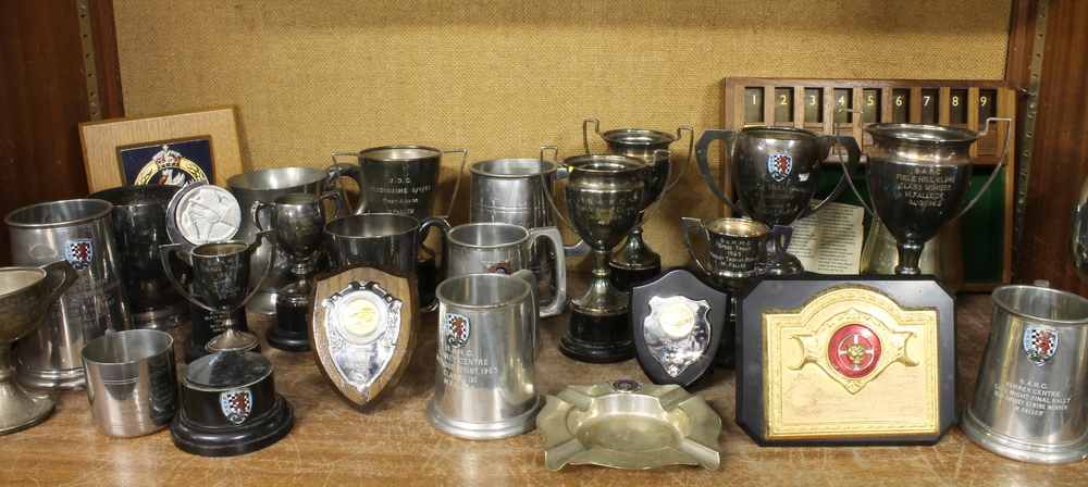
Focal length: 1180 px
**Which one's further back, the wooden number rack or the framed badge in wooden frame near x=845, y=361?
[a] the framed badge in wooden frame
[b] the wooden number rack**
[b] the wooden number rack

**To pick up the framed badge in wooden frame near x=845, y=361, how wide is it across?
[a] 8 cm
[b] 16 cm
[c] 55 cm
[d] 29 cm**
[b] 16 cm

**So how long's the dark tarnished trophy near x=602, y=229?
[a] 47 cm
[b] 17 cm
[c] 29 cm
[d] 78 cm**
[b] 17 cm

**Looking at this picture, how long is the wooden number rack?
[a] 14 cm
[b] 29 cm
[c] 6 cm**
[b] 29 cm

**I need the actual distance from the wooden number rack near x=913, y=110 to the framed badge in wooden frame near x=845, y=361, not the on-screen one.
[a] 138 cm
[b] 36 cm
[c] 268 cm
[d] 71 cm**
[b] 36 cm

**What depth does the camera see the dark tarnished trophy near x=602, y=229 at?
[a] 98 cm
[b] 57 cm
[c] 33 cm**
[a] 98 cm

